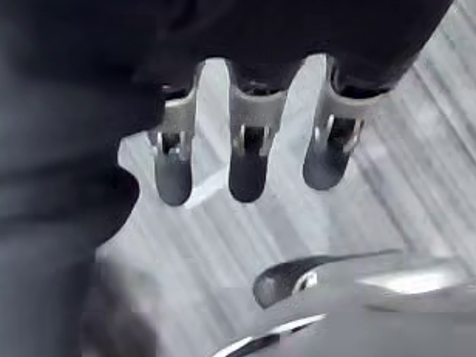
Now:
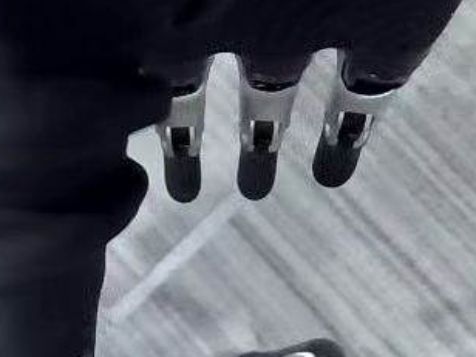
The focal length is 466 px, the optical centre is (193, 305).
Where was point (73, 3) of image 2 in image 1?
on the gripper
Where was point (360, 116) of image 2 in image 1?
on the gripper
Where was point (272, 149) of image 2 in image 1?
on the gripper
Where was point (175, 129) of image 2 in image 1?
on the gripper
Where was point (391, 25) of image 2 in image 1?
on the gripper
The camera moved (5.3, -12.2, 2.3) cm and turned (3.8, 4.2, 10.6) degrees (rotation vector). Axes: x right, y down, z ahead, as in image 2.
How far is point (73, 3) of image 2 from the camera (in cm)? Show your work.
In image 1: it moves with the camera, so can't triangulate
Depth ≈ 4.8 cm
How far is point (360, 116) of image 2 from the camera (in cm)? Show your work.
In image 1: it moves with the camera, so can't triangulate
Depth ≈ 15.7 cm
